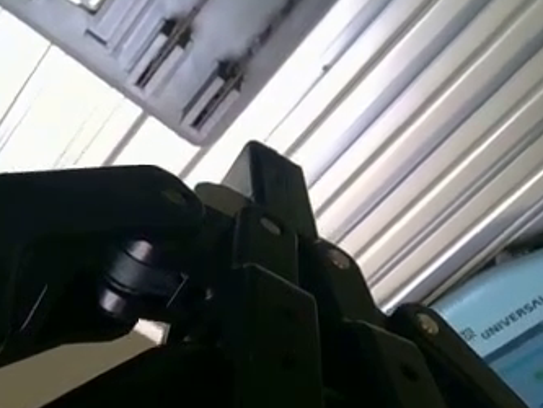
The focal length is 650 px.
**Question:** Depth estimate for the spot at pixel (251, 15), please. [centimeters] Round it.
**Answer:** 33

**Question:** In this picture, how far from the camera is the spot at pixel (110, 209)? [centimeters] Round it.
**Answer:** 10

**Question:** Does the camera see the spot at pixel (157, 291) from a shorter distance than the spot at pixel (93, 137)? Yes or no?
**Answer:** Yes

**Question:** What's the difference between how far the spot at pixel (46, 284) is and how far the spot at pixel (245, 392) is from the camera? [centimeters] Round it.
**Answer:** 2

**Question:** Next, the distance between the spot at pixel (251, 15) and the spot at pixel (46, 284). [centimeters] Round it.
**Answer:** 26

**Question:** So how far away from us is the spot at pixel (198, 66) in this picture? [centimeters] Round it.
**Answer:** 35

